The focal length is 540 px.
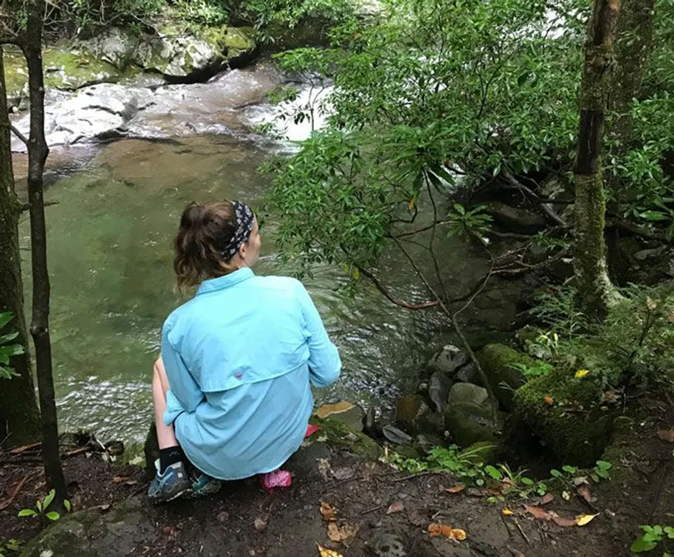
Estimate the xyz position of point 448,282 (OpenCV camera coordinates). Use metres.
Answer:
(1.40, 0.05, 6.70)

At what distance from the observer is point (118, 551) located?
2.28 meters

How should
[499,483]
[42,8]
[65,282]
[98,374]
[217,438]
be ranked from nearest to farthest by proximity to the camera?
1. [42,8]
2. [217,438]
3. [499,483]
4. [98,374]
5. [65,282]

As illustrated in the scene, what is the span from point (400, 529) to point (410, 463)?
55cm

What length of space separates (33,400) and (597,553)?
10.4 feet

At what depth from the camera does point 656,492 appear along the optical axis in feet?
7.88

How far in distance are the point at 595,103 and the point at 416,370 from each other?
10.2 feet

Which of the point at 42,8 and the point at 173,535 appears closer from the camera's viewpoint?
the point at 42,8

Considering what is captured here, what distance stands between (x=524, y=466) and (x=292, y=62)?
385 centimetres

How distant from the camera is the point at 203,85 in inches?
530

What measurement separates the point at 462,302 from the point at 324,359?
3.95 meters

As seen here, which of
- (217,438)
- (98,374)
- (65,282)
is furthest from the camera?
(65,282)

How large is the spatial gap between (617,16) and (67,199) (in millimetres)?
8507

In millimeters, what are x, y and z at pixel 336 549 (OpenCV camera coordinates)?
(-1, 1158, 2281)

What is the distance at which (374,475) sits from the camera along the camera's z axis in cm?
273

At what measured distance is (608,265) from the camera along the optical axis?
5.25 m

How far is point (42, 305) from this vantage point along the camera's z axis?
211cm

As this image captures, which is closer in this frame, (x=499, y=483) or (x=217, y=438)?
(x=217, y=438)

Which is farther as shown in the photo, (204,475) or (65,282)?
(65,282)

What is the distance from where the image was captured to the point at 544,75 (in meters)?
4.05

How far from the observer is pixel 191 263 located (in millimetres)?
2203

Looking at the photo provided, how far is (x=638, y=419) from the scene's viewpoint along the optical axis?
2.75 metres

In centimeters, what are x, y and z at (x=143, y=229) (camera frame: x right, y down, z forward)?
(-293, -74, 809)
